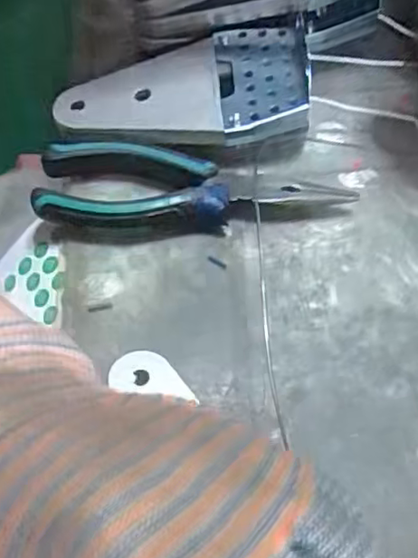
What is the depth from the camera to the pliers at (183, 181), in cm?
30.8
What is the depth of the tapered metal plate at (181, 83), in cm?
33.2
